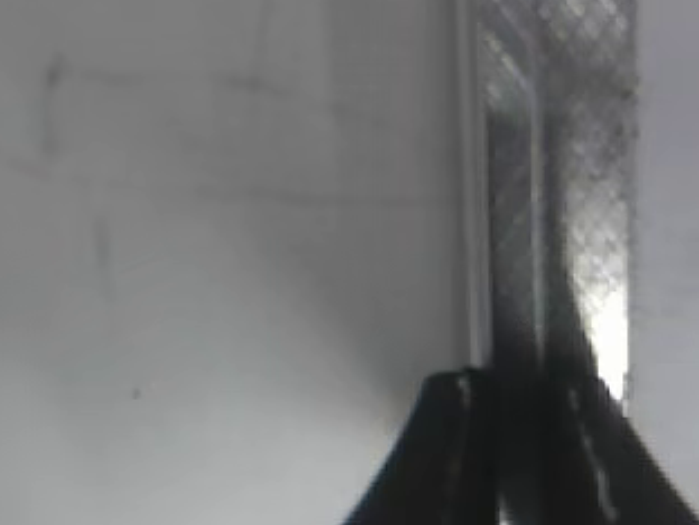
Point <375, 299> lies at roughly 123 mm from the camera.
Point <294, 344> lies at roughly 124 mm from the camera.
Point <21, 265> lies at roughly 120 mm from the camera.
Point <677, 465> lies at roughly 128 mm from the camera.
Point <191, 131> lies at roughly 115 mm from the camera.
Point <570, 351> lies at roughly 113 mm from the camera.
